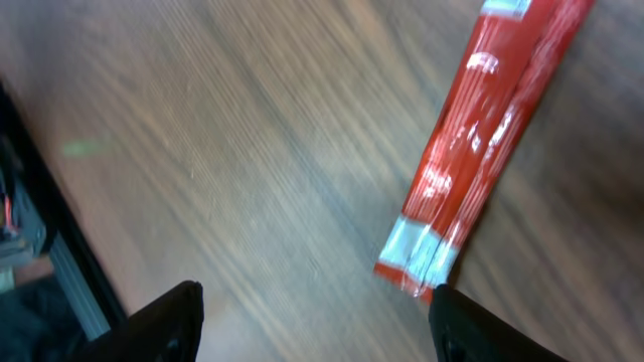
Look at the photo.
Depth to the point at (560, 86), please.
Depth: 11.1 cm.
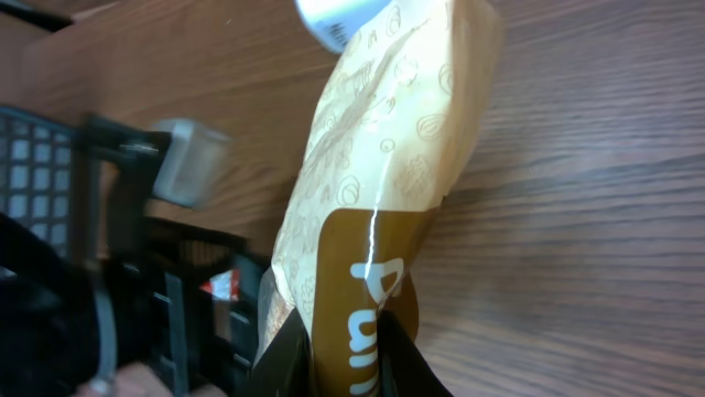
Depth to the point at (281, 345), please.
Depth: 7.1 cm.
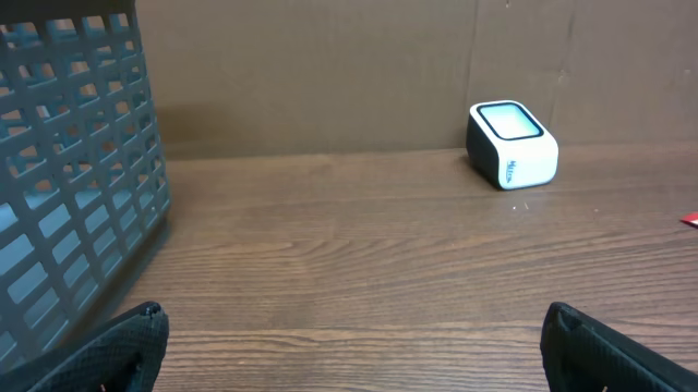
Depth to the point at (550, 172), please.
Depth: 47.7 cm.
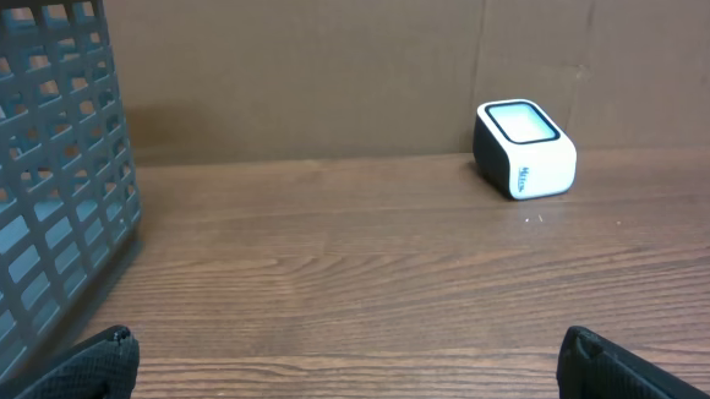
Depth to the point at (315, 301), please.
Depth: 34.3 cm.
